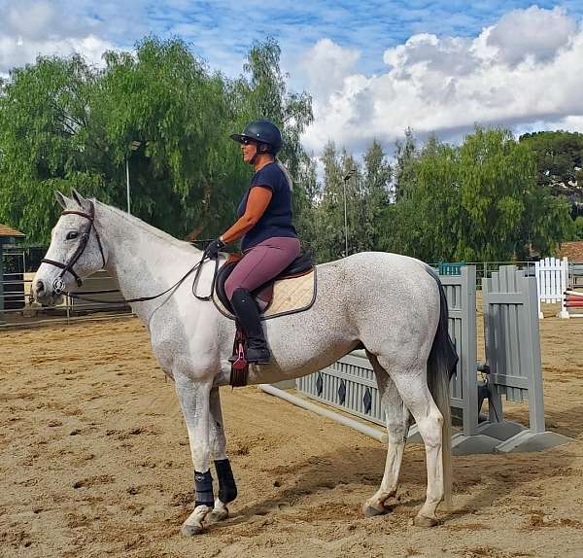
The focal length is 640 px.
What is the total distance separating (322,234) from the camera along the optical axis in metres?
50.0

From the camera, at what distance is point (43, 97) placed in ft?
79.2

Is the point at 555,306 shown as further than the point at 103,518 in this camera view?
Yes

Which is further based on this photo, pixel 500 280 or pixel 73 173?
pixel 73 173

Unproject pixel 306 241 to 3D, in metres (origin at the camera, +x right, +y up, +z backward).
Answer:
(1.15, 2.85, -49.16)

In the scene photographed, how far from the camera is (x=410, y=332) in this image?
4410 mm

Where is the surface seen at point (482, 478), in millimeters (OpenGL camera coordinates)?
(1514, -1583, -5113)

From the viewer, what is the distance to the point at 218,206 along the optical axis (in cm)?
2753

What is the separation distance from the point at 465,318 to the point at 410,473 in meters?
1.49

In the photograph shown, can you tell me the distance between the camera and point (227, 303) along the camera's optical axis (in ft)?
14.5

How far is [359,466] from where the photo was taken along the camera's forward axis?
5699 mm

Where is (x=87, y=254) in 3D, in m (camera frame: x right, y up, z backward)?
(-1.45, 0.18, -4.58)

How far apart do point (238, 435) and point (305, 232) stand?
138 ft

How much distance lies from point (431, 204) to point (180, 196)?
1839cm

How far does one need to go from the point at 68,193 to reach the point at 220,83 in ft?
29.1

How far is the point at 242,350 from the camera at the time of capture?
4.38 meters

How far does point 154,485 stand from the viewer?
5332 mm

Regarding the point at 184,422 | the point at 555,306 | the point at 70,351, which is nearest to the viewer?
the point at 184,422

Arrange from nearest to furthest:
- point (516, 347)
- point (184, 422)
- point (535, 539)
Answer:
point (535, 539) < point (516, 347) < point (184, 422)

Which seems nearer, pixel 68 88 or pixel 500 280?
pixel 500 280

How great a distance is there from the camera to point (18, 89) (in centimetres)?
2419

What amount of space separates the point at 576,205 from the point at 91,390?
73033mm

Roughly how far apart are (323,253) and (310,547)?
4628cm
